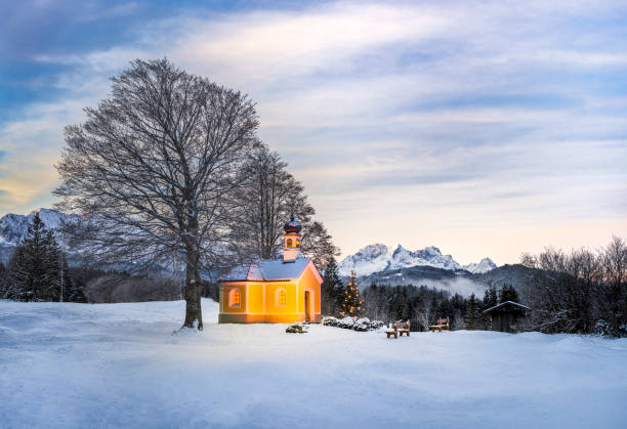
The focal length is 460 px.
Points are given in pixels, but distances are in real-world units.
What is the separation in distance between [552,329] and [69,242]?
76.7 ft

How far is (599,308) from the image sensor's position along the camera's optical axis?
20844mm

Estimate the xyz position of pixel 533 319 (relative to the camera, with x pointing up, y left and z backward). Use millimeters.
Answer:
(-5744, -11963, -25156)

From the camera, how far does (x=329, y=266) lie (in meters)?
51.0

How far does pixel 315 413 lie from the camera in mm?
9516

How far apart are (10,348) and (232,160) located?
1162cm

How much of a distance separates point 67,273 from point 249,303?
30442 mm

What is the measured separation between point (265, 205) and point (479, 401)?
28.6 metres

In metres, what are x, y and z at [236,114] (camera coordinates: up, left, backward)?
(4.85, 3.73, -22.31)

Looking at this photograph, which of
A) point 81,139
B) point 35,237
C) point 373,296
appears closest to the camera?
point 81,139

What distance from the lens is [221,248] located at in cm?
2181

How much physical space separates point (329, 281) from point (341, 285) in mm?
2829

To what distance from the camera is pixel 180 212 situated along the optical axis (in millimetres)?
21047

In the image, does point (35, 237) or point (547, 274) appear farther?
point (35, 237)

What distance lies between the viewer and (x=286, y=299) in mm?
30734

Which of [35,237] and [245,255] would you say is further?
[35,237]

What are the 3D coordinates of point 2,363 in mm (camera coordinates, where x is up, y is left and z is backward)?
(-4021, 8358, -12422)

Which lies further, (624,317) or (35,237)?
(35,237)

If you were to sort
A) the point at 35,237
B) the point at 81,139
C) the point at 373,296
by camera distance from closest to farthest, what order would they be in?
the point at 81,139 → the point at 35,237 → the point at 373,296

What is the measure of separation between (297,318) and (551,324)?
15045 mm

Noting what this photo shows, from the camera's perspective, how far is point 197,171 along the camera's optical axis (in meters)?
22.3

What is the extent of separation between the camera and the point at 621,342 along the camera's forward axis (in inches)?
730

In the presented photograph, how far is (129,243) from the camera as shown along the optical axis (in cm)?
2012
